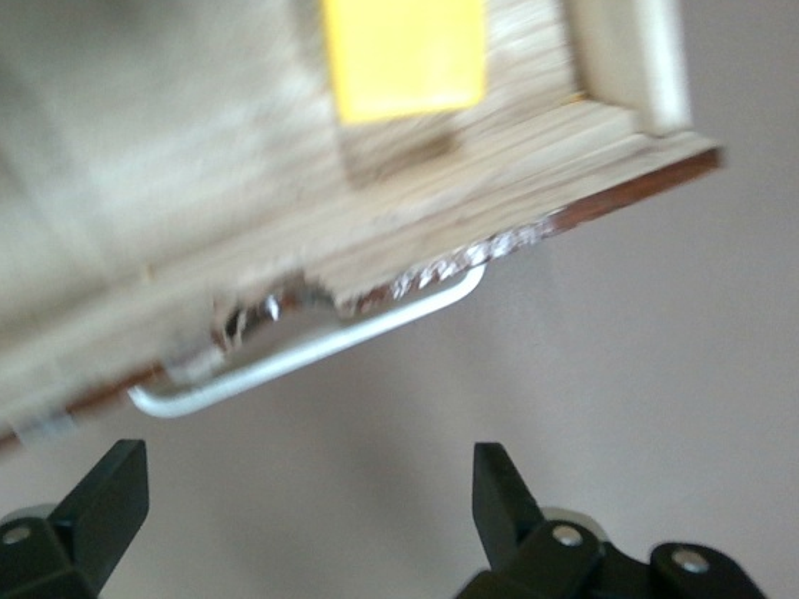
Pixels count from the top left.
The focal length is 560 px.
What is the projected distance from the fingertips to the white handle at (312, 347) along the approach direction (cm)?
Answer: 8.8
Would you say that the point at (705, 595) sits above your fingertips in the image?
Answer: Nope
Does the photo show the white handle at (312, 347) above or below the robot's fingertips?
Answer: Above
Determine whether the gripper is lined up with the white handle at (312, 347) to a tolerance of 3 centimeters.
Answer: Yep
